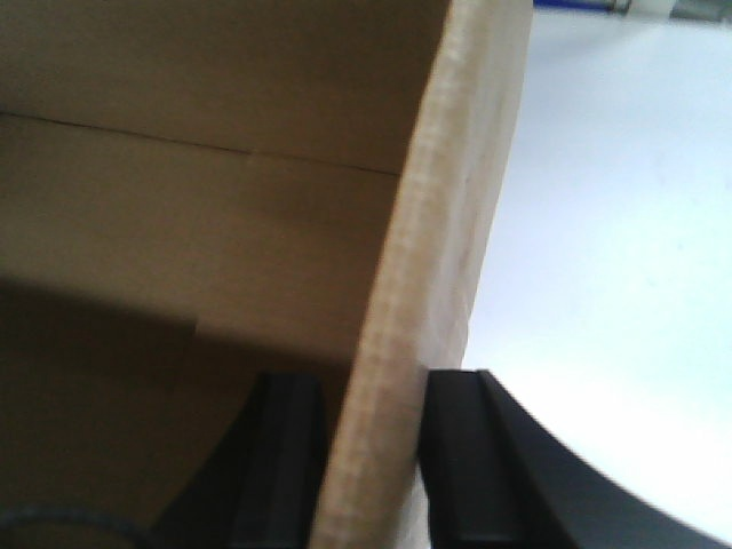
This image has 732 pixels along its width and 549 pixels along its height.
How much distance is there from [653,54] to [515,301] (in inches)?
14.57

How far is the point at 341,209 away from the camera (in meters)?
0.351

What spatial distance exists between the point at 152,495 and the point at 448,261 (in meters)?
0.270

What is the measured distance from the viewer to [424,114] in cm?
9.2

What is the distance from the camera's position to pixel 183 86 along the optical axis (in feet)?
0.994

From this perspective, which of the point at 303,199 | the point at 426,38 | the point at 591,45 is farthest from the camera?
the point at 591,45

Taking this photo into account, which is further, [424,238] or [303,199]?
[303,199]

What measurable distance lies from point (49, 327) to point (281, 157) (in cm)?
17.8

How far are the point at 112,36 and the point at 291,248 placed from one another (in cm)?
14.9

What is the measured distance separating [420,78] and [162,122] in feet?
0.627

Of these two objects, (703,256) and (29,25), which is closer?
(29,25)

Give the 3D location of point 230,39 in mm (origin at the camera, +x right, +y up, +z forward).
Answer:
(-58, 95, 245)

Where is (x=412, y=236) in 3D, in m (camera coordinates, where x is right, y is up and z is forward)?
(0.008, 0.003, 0.087)

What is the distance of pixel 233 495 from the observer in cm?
7.6

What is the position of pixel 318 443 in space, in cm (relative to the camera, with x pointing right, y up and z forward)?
(-0.7, -3.1, 9.3)

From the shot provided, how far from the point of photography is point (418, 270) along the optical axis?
0.087 meters

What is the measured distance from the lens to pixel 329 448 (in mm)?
93

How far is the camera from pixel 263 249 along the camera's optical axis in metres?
0.350

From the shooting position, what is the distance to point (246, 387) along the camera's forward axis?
327mm

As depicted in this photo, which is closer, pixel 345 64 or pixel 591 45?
pixel 345 64

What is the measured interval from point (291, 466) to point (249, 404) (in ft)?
0.067

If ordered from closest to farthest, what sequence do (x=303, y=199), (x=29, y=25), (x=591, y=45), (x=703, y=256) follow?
(x=29, y=25) < (x=303, y=199) < (x=703, y=256) < (x=591, y=45)

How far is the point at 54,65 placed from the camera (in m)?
0.311
